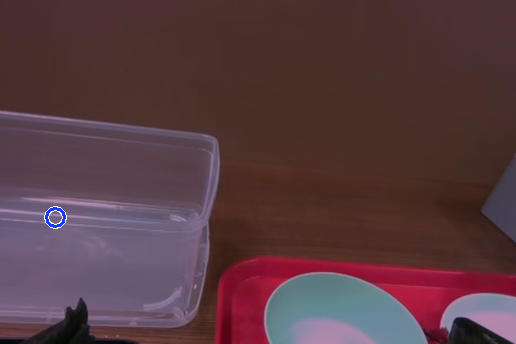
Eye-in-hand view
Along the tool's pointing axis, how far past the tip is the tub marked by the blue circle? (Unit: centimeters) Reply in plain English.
To be level with the tub marked by the blue circle, the gripper must still advance 14.4cm.
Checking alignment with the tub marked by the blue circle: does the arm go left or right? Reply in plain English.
The tub marked by the blue circle lies to the gripper's left.
